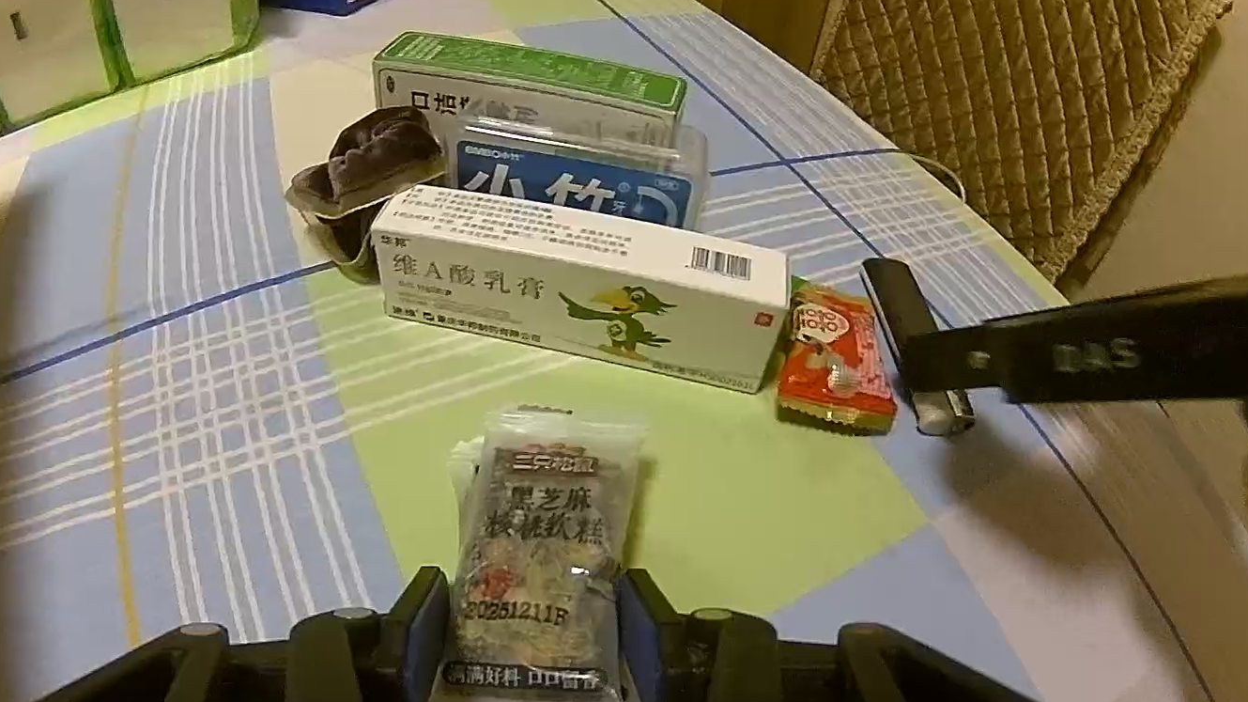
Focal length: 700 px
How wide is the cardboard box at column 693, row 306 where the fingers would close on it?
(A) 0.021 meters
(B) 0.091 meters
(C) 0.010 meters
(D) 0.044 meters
D
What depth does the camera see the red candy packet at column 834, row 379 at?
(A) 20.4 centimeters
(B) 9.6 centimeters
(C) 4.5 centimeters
A
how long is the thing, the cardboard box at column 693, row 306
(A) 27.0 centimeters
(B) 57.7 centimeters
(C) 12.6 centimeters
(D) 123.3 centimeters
C
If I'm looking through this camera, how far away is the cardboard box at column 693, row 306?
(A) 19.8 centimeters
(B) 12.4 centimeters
A
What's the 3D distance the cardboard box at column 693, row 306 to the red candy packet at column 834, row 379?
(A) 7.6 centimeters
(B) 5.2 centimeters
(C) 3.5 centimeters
B
